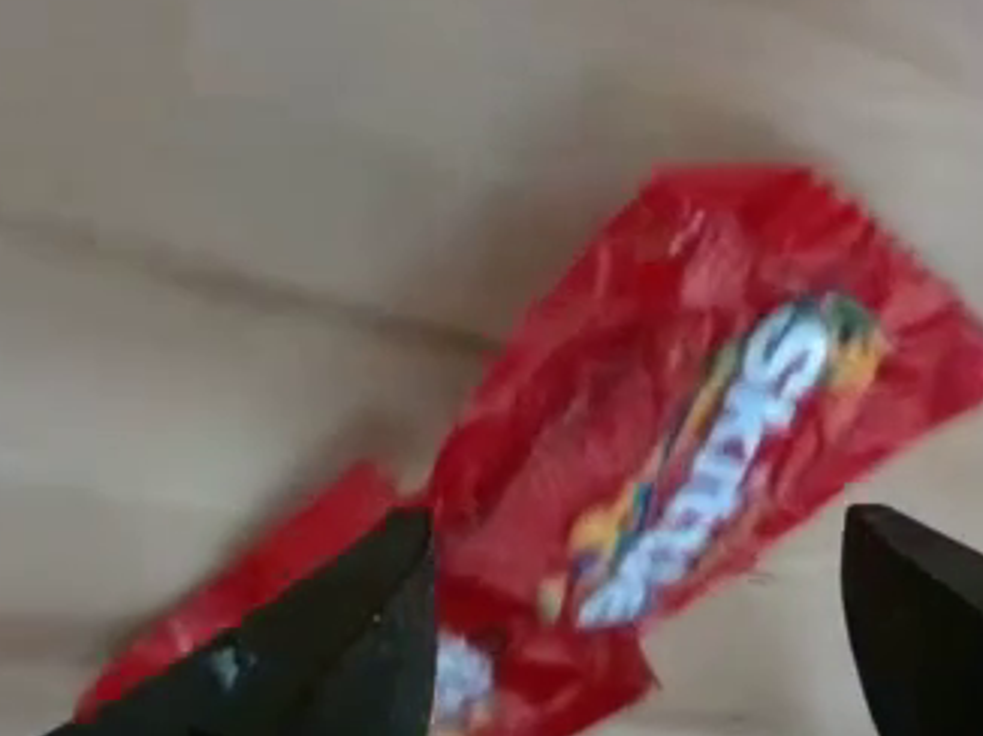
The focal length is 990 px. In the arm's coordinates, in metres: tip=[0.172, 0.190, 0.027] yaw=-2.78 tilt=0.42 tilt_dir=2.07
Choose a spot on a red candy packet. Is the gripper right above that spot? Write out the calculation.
Red candy packet: pixel (743, 351)
Spot straight below the gripper: (655, 462)
Offset right in the image ≈ 0.010 m
Offset up in the image ≈ 0.014 m
Image right, in the arm's axes = (cos(yaw), sin(yaw)) = (cos(-2.78), sin(-2.78)) = (-0.935, -0.354)
Image up, in the arm's axes = (-sin(yaw), cos(yaw)) = (0.354, -0.935)
Move = offset right × image right + offset up × image up = 0.010 × (-0.935, -0.354) + 0.014 × (0.354, -0.935) = (-0.004, -0.017) m
Goal = tip + move = (0.172, 0.190) + (-0.004, -0.017) = (0.168, 0.173) m
Distance to move = √((-0.004)² + (-0.017)²) = 0.017 m
Lined up (within 0.02 m)? 0.017 < 0.02, so yes
